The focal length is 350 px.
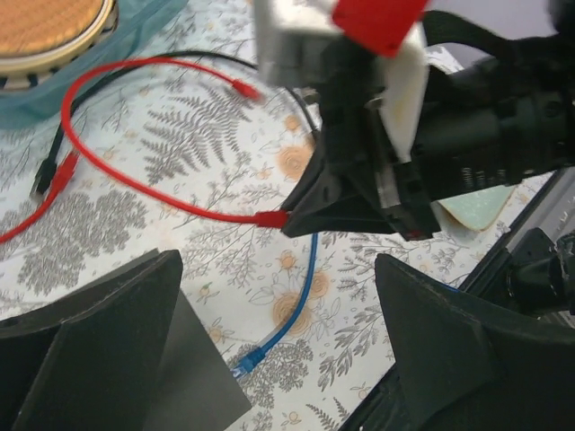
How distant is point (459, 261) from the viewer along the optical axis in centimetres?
43.2

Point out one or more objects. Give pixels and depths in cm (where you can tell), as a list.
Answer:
- red plug (272, 218): 24.8 cm
- glossy blue cable (302, 295)

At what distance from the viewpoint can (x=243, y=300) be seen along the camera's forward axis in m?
0.342

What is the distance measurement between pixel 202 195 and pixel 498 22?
0.533 meters

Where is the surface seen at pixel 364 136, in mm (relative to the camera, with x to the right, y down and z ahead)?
(34, -33, 143)

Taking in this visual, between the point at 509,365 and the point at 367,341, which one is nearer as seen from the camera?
the point at 509,365

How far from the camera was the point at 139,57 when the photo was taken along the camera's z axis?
0.404 meters

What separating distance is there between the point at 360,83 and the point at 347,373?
0.310m

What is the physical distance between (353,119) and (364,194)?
3.4cm

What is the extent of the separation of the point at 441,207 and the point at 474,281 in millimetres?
99

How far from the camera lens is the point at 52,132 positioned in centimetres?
34.6

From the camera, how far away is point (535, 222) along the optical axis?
1.625 ft

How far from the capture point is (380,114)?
134mm

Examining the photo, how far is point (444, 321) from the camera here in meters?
0.087

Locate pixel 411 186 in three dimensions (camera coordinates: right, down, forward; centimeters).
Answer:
(5.1, -1.3, 13.7)

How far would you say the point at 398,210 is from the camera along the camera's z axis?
14.0 cm

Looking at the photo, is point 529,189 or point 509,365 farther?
point 529,189

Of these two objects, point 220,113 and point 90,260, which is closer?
point 90,260
